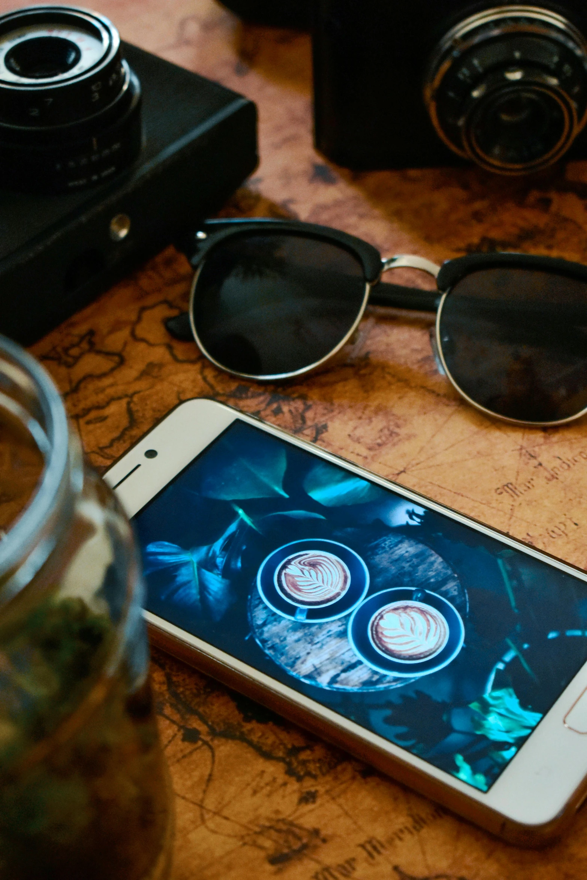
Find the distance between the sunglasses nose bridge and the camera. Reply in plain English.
Measured from the camera, the sunglasses nose bridge is 41.4 centimeters away.

